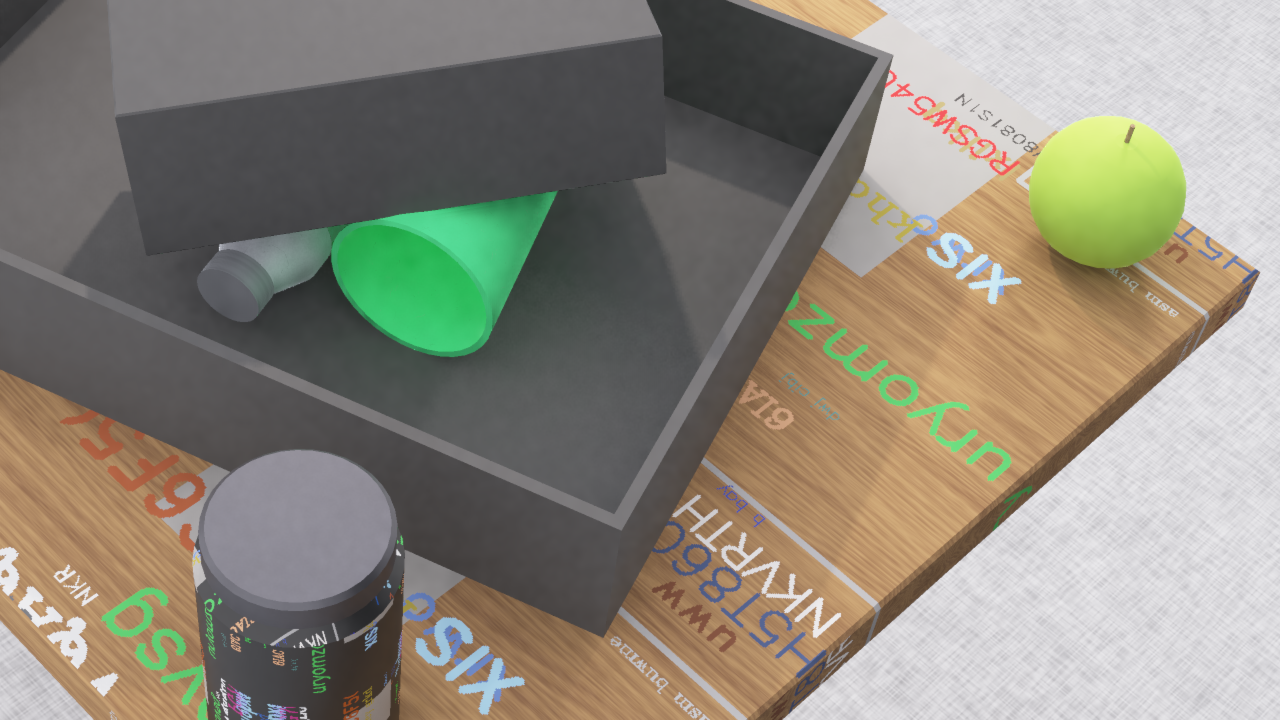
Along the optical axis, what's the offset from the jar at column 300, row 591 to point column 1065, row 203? Approx. 27.1 centimetres
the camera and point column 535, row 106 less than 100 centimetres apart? Yes
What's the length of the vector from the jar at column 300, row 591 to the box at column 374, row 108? Approx. 22.8 centimetres
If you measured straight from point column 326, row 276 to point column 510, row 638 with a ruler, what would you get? Approx. 20.2 centimetres
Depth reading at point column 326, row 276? Approx. 96.1 centimetres
